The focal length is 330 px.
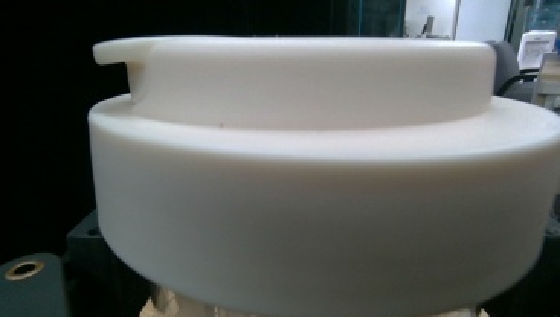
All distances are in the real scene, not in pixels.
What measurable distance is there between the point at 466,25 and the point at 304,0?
11.882 ft

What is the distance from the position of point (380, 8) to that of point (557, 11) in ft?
10.747

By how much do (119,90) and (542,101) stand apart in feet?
4.488

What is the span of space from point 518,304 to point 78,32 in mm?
1022

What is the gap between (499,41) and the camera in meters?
3.023

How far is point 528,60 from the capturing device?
3.450 meters

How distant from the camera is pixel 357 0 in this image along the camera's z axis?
124.3 cm

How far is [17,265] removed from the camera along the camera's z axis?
0.065m

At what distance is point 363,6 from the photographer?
1.316m

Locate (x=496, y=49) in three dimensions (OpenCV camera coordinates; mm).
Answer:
(1926, -971, 2991)

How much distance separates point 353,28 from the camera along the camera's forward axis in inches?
49.44

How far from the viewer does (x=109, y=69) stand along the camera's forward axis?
0.932 metres

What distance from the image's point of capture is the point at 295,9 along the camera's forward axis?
1.206 metres

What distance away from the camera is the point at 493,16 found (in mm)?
3792

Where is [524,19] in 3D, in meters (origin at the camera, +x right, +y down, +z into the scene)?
(2.657, -1.522, 3.675)

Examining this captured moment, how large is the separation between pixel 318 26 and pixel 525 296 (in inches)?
47.71

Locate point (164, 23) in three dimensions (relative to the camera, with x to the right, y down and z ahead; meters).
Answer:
(-0.364, -0.422, 1.036)

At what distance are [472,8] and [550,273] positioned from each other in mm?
4704
